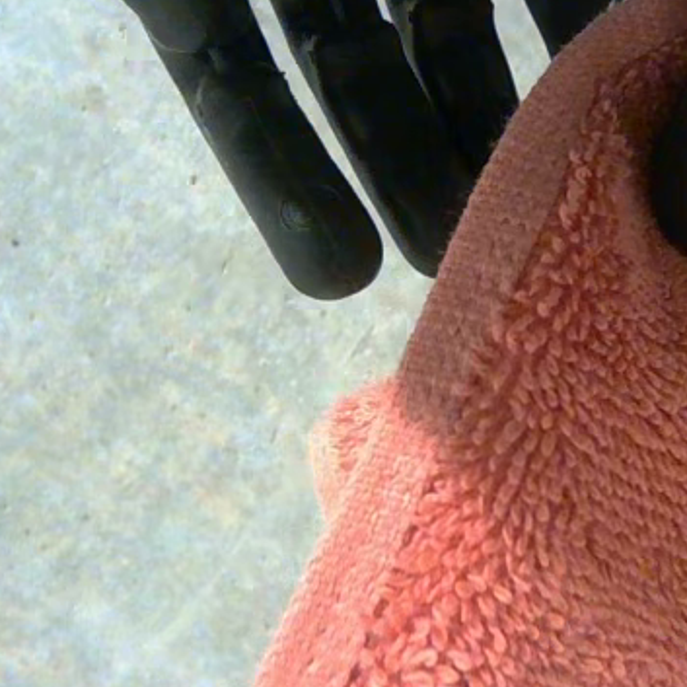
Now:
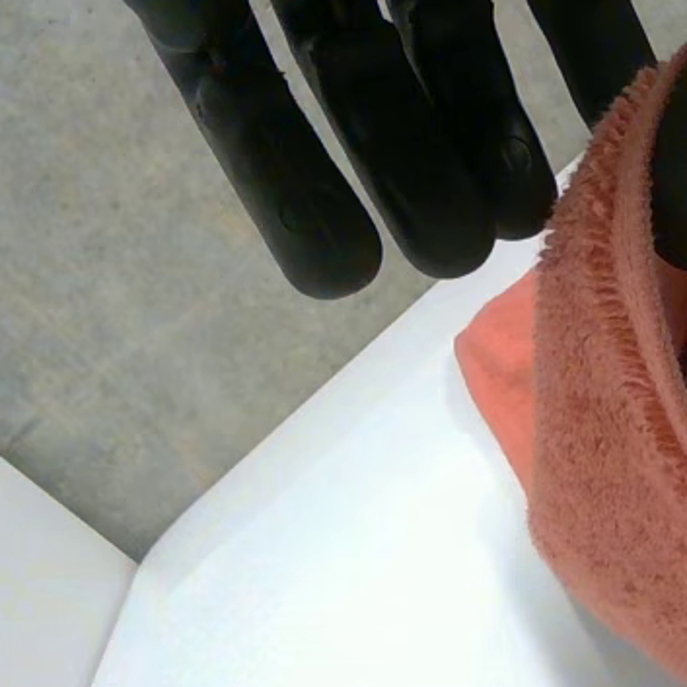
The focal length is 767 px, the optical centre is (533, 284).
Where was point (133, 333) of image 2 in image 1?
[123, 654]
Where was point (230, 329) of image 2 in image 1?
[232, 621]
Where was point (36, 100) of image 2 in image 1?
out of view
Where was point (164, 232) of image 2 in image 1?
[143, 533]
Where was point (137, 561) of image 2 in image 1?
out of view
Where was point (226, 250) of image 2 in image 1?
[215, 535]
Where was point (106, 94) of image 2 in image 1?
[59, 400]
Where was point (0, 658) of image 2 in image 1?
out of view
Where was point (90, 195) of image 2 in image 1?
[55, 513]
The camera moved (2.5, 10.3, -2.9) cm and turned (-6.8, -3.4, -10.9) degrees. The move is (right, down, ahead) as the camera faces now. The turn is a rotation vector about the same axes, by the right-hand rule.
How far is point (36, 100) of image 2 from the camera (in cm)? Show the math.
In image 1: out of view, so can't triangulate
Depth ~ 56.9 cm
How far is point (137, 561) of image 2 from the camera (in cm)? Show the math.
In image 1: out of view, so can't triangulate
Depth ~ 64.5 cm
